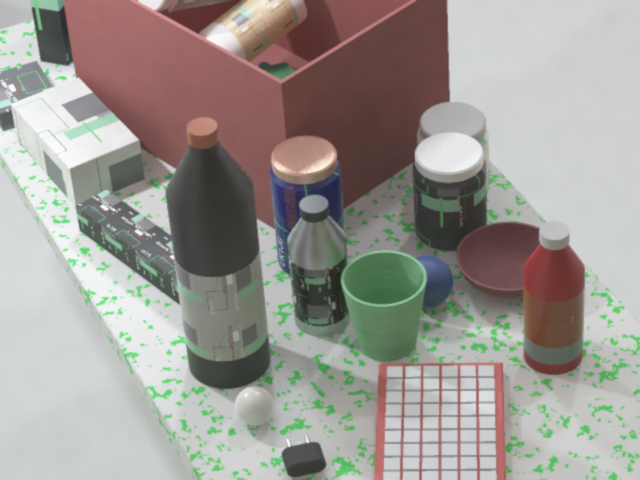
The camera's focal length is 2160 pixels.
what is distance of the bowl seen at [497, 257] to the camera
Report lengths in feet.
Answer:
7.9 feet
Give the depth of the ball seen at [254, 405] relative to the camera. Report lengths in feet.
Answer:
7.2 feet
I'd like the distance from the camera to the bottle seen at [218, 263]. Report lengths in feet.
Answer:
7.1 feet
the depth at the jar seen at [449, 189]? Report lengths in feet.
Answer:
7.7 feet
